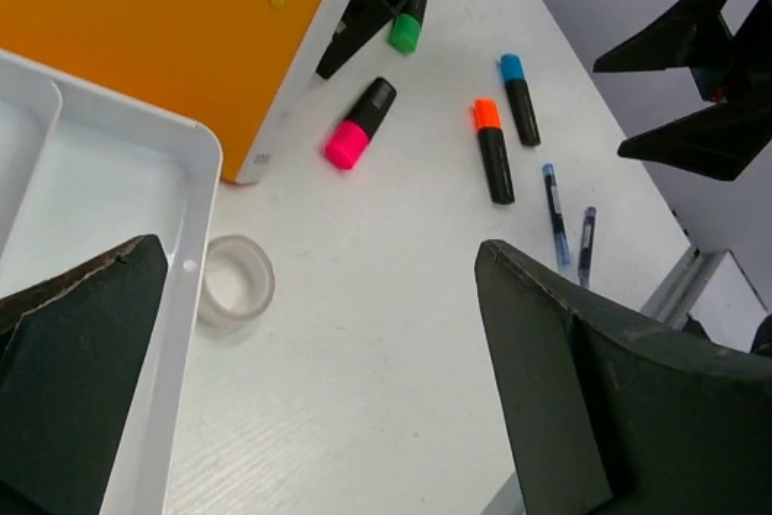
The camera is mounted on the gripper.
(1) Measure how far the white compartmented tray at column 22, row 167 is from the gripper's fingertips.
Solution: 22.0 cm
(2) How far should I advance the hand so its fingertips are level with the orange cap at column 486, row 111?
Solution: 32.4 cm
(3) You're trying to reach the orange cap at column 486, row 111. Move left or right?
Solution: Right
